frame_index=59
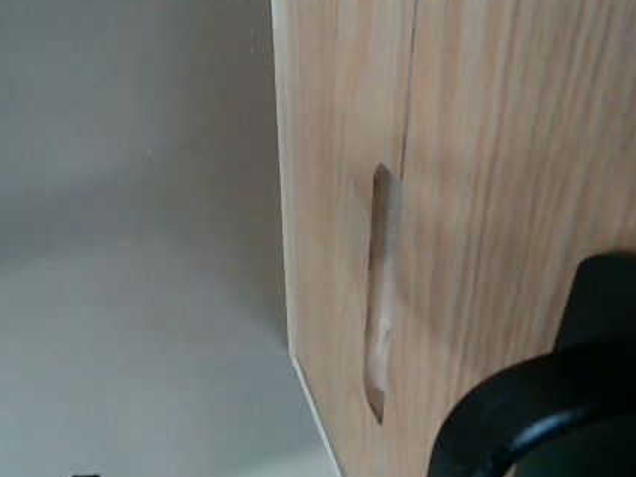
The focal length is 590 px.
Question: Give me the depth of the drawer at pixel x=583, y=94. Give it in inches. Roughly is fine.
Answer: 4 inches

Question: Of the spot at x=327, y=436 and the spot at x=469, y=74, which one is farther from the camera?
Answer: the spot at x=327, y=436

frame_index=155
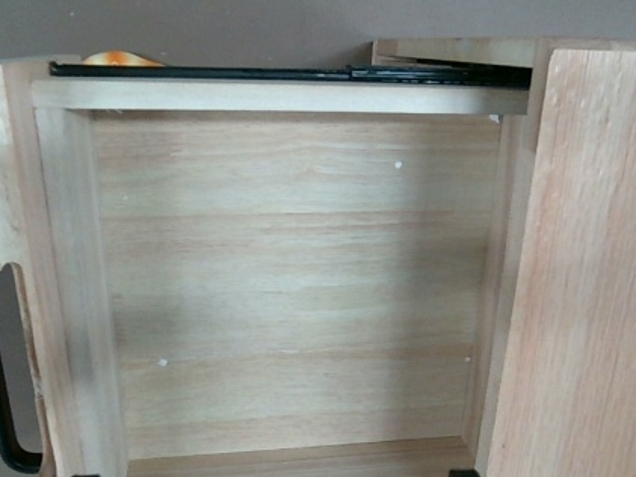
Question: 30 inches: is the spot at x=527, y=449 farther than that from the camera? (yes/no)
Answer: no

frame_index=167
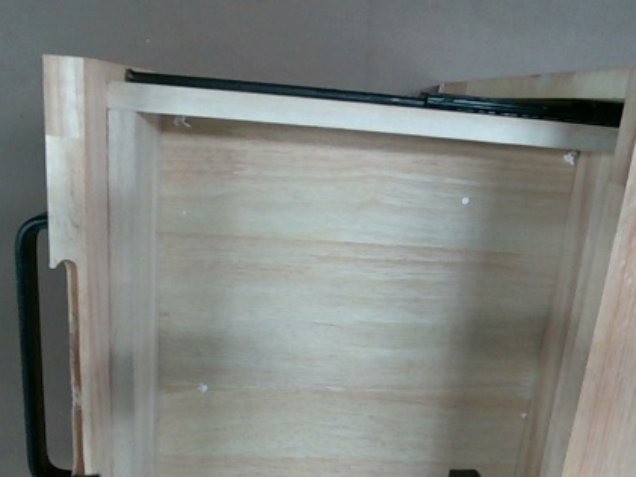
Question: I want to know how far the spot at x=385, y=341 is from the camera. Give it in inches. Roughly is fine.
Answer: 15 inches

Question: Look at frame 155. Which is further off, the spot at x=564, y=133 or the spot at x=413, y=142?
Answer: the spot at x=413, y=142

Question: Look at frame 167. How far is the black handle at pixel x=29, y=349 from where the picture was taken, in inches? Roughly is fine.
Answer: 13 inches

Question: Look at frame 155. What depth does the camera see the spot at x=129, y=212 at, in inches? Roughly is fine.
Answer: 15 inches

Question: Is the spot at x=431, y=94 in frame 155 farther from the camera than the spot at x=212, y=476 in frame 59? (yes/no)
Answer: no

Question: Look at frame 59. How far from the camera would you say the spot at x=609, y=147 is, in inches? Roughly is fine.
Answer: 4 inches

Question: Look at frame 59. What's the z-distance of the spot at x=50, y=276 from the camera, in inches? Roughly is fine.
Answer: 14 inches

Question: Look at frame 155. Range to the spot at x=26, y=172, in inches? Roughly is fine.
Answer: 10 inches

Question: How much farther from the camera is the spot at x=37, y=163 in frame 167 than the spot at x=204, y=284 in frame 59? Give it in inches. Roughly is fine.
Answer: 6 inches

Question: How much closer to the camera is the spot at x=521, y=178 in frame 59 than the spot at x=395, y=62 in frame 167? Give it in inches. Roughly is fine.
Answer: 17 inches

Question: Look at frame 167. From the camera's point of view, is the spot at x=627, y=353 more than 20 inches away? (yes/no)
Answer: no

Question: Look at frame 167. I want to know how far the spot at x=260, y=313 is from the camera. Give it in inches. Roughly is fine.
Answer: 15 inches

